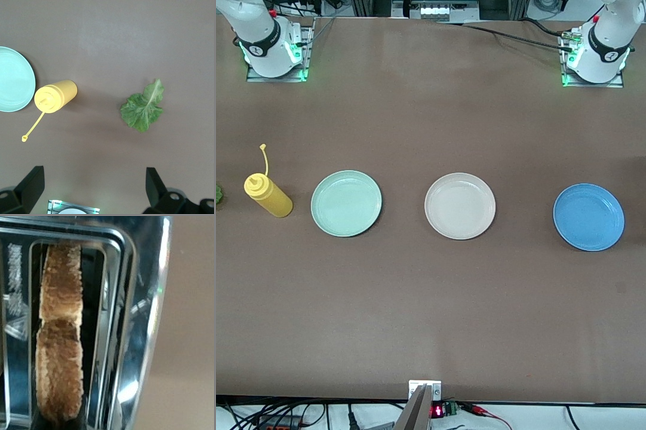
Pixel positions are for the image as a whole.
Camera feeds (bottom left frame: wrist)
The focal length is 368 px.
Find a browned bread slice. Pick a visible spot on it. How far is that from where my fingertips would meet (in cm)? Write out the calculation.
Where the fingertips would meet: pixel (63, 415), depth ≈ 16.4 cm
Browned bread slice: pixel (60, 349), depth ≈ 12.8 cm
Forward = object depth - fingertip depth = 12.8 - 16.4 = -3.6 cm
Right of the fingertips ≈ 0.1 cm
Down from the fingertips ≈ -3.7 cm
Straight-line distance = √(forward² + right² + down²) = √((-3.6)² + 0.1² + (-3.7)²) = 5.2 cm
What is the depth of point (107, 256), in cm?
17.7
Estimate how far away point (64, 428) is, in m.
0.132
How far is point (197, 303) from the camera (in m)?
0.396
